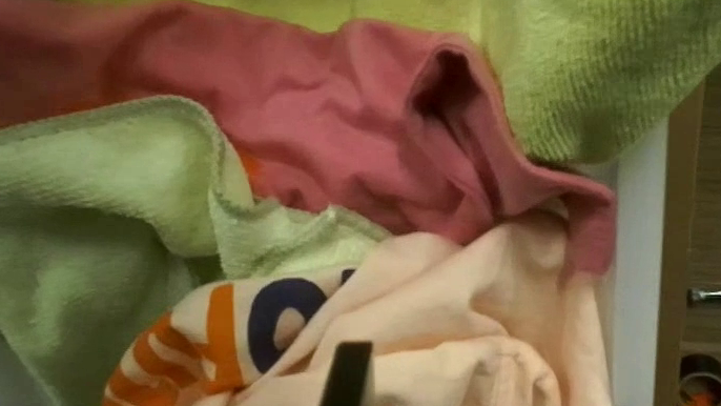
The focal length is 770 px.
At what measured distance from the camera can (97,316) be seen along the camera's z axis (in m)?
0.30

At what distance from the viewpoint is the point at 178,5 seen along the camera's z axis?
0.28 m

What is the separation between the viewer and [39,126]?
0.24m

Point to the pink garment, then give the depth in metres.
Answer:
(182,60), 0.283 metres

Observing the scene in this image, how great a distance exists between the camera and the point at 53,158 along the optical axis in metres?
0.24

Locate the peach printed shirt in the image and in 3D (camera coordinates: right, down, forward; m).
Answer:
(487, 386), at (0.041, 0.059, 0.242)

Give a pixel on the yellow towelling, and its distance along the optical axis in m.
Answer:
(633, 28), 0.180 m

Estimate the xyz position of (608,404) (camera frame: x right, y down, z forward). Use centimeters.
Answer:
(8.3, 6.8, 24.9)

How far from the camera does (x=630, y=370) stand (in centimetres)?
24.3

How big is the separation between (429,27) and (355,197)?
0.06 meters

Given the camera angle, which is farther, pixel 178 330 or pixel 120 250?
pixel 120 250

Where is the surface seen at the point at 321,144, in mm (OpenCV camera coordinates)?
(-13, -20, 269)

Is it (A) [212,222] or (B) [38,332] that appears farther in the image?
(B) [38,332]

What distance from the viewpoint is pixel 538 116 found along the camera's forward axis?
0.21 metres

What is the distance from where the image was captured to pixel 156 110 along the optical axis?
0.831ft

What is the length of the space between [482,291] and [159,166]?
110mm

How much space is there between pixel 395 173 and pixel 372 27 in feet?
0.16

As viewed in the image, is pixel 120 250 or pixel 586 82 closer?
pixel 586 82

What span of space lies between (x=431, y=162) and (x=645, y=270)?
7.6cm

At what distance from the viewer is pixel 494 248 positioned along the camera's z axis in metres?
0.25
